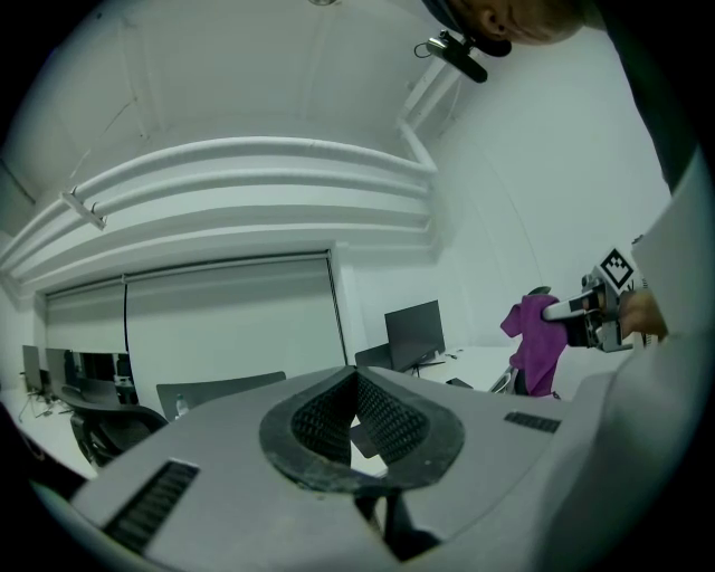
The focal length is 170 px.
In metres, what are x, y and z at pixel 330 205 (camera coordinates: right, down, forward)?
(-0.178, -0.561, 1.122)

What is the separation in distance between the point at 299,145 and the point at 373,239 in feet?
2.853

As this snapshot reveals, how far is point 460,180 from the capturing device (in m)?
1.263

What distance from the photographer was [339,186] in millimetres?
936

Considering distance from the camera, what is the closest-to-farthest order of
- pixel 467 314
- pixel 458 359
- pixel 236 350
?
pixel 236 350 < pixel 458 359 < pixel 467 314

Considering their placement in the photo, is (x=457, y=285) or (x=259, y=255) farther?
(x=457, y=285)

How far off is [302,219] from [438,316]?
1.275 metres

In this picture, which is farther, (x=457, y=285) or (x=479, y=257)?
(x=457, y=285)

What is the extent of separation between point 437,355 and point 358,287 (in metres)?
0.841

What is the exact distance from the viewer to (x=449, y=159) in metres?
1.308

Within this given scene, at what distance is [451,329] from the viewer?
1.421m

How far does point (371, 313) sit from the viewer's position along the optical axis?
46.19 inches

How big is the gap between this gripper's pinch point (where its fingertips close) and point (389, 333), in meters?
0.840

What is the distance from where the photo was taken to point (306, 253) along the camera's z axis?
1277 mm

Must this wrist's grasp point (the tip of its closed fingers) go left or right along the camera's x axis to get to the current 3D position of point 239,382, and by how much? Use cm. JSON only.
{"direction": "left", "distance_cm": 62.1}

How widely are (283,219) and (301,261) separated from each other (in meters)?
0.348

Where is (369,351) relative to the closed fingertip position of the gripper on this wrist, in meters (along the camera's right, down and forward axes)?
(0.080, 0.375, 0.910)

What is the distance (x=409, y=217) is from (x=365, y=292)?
2.804 ft

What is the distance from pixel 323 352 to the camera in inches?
46.10

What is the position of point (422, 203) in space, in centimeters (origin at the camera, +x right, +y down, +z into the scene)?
(68.1, -80.8, 153.5)

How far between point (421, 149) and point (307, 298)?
1445mm

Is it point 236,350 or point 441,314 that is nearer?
point 236,350

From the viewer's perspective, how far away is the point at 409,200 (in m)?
1.464

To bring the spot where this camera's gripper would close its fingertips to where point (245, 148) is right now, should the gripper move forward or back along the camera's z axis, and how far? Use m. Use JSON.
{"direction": "forward", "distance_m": 0.430}

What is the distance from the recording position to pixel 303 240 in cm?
111.1

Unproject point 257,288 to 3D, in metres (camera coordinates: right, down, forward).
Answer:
(-0.704, 0.035, 1.112)

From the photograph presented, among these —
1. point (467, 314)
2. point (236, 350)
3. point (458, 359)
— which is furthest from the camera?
point (467, 314)
